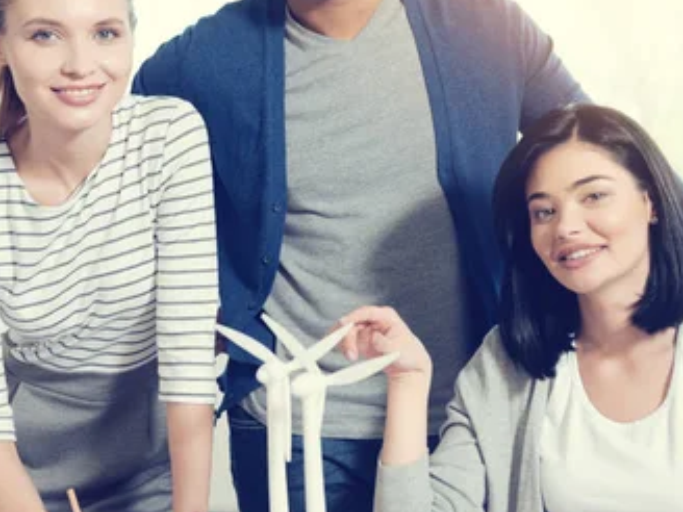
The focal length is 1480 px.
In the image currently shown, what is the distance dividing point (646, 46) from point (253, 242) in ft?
6.03

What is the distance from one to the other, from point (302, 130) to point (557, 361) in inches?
19.3

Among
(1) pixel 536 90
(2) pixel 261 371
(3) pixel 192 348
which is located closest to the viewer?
(2) pixel 261 371

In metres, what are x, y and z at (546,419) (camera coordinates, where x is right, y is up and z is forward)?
(0.25, -0.20, 1.82)

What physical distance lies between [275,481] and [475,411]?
0.46 m

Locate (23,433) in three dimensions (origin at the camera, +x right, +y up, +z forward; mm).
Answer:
(-416, -233, 1979)

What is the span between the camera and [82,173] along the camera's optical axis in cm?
184

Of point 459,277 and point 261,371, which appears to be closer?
point 261,371

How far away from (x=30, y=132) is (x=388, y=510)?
25.8 inches

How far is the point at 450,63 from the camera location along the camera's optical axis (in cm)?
206

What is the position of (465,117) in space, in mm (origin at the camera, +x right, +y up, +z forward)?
(172, 193, 2053)

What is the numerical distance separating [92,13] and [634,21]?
208 centimetres

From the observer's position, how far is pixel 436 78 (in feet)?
6.73

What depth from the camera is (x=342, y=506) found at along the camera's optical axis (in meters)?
2.05

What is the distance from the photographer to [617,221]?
1818 millimetres

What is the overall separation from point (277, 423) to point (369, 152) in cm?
70

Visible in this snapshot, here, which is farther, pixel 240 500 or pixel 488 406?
pixel 240 500

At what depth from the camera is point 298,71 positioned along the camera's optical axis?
6.77 feet

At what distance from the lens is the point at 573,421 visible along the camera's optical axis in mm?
1799

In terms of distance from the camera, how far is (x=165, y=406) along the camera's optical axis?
1.89 m

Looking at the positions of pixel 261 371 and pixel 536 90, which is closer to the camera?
pixel 261 371

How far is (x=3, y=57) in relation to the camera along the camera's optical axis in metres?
1.86

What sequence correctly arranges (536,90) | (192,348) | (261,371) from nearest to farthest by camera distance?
1. (261,371)
2. (192,348)
3. (536,90)
